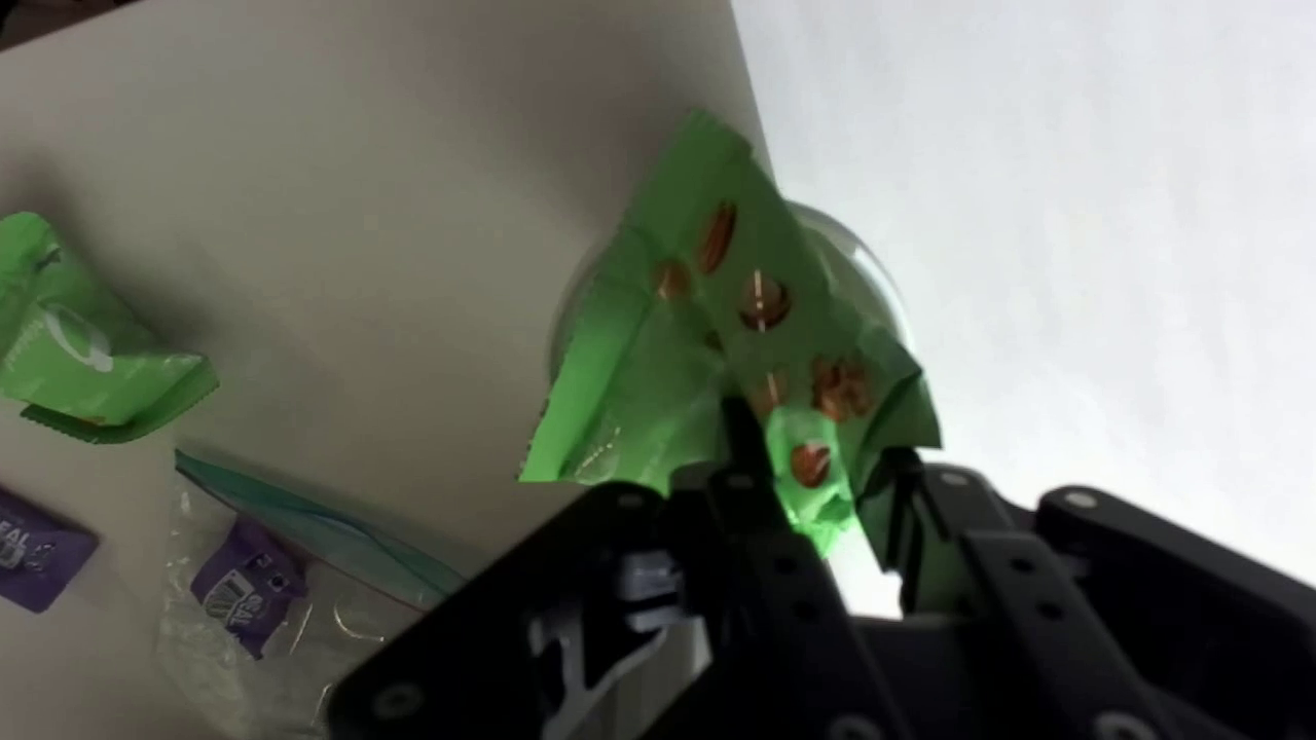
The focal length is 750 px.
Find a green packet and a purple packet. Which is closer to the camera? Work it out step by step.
Green packet: at (107, 383), depth ≈ 28.9 cm
Purple packet: at (249, 582), depth ≈ 34.0 cm
Depths: 28.9 < 34.0
Closer: green packet
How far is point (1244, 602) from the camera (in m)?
0.097
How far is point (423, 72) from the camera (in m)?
0.272
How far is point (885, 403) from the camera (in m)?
0.142
